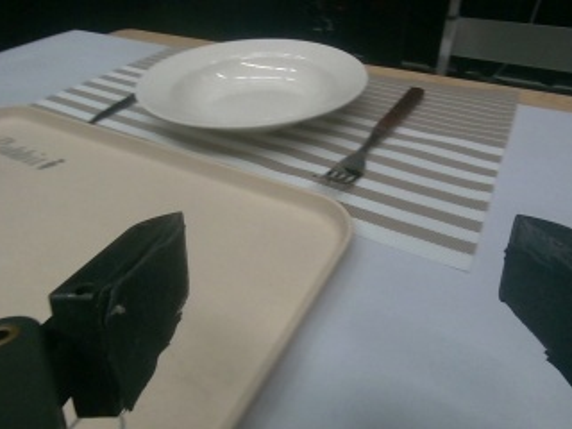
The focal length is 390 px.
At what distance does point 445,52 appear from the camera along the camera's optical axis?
5.094 feet

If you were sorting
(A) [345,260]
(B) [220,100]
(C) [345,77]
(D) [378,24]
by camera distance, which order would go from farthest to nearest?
(D) [378,24]
(B) [220,100]
(C) [345,77]
(A) [345,260]

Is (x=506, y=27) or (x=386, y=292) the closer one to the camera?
(x=386, y=292)

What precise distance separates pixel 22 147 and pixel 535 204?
1.348 ft

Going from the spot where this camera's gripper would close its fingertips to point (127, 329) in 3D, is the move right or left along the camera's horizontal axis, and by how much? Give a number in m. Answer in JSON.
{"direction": "left", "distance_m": 0.042}

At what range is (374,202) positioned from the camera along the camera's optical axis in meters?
0.267

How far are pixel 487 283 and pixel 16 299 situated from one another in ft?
0.841

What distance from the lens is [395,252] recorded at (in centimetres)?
22.9

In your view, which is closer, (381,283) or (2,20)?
(381,283)

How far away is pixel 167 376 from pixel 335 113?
278mm

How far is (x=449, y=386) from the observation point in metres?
0.166

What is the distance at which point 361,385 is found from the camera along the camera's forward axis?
17.0cm

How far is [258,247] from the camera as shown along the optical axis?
237 mm

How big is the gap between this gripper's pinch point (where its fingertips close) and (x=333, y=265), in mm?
100

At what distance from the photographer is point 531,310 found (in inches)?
3.16

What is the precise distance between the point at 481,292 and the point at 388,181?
109 mm

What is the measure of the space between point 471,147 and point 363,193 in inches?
4.49

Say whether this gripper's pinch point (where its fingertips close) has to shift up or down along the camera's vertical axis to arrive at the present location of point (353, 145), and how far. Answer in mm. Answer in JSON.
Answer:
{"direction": "up", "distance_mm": 65}

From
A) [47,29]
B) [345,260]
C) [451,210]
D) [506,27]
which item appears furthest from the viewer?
[506,27]

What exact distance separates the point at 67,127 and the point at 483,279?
362 millimetres

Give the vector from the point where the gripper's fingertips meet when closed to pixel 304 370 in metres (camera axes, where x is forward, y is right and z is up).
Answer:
(0.066, -0.006, -0.065)

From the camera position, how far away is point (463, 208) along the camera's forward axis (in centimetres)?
25.7

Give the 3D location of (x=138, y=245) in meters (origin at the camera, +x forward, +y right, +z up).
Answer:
(0.076, -0.028, -0.006)

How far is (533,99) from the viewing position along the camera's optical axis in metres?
0.427

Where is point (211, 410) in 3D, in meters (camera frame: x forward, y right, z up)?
(0.164, -0.031, -0.082)

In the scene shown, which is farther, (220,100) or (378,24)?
(378,24)

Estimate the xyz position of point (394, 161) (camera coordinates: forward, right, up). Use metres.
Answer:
(0.303, 0.086, 0.042)
